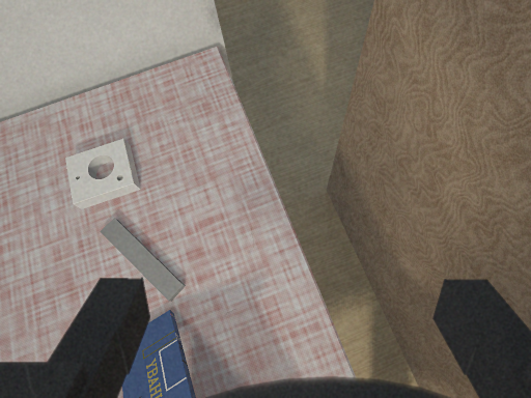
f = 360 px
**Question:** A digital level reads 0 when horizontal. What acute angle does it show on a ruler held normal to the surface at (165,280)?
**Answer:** 90°.

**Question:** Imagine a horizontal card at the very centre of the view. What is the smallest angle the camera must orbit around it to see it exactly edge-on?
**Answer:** 70°.

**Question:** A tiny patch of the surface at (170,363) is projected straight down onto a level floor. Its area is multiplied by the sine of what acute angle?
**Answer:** 55°.

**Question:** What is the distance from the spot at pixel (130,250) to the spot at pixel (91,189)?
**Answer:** 3.0 inches.

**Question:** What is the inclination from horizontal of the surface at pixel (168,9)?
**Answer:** 90°.

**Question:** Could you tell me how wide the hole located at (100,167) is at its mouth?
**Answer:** 1.1 inches.

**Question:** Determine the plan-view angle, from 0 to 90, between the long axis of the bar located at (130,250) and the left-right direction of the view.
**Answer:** 41°.

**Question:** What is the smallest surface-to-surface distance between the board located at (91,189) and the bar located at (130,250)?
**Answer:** 1.0 inches.

